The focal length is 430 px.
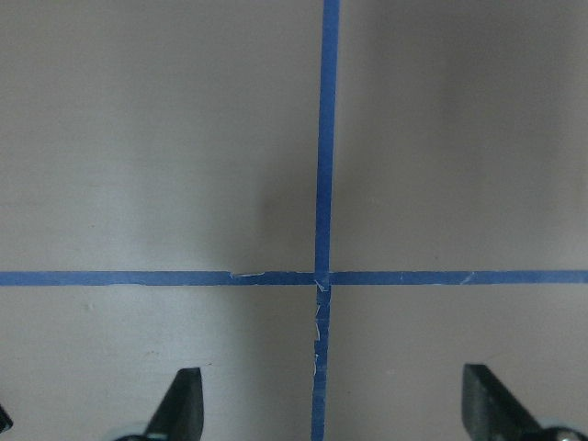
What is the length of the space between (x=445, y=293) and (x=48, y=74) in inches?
11.62

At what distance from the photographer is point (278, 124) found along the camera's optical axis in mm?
271

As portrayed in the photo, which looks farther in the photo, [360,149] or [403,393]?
[403,393]

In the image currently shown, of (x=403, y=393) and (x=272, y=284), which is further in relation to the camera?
(x=403, y=393)

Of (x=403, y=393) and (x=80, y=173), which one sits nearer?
(x=80, y=173)

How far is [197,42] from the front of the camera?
0.257 m

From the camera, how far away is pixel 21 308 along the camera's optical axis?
284 millimetres

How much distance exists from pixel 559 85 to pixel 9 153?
13.92 inches

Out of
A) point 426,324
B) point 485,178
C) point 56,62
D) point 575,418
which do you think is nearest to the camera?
point 56,62

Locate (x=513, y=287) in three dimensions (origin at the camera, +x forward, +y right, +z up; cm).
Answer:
(30.8, 15.6, -4.7)

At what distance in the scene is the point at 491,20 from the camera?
0.267m

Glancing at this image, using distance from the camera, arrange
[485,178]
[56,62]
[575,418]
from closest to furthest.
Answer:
[56,62], [485,178], [575,418]

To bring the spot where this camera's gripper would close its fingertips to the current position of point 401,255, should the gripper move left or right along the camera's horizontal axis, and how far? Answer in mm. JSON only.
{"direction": "right", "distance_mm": 61}

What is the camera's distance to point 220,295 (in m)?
0.292

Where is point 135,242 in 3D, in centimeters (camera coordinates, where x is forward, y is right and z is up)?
(28.0, -10.6, -1.3)

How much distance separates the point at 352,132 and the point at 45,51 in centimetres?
19.2

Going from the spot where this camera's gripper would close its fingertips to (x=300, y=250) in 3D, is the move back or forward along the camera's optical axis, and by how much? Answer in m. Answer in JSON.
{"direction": "forward", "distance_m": 0.130}

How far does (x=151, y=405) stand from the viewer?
12.06 inches

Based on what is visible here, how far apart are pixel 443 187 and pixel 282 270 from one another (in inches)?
4.82

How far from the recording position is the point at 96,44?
0.253 metres

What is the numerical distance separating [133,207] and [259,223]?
82 millimetres

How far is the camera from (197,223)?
28.1 centimetres

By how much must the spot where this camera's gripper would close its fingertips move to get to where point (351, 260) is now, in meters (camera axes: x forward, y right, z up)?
(0.134, 0.026, 0.031)

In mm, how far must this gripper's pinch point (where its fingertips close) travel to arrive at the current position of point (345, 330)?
148

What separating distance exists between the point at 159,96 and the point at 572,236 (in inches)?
11.70

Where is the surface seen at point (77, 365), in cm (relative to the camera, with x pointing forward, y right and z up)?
(29.6, -15.2, -9.9)

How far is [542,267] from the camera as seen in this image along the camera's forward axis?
1.005ft
